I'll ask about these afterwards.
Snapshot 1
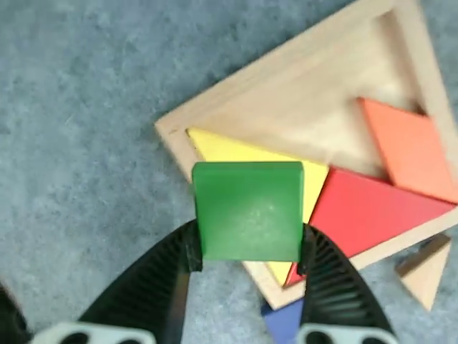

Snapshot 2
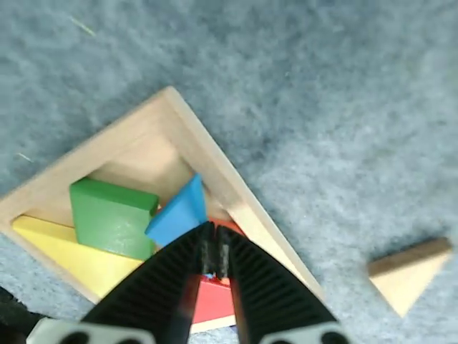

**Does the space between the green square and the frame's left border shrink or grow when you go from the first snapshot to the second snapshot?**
Shrink.

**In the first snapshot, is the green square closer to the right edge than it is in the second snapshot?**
Yes.

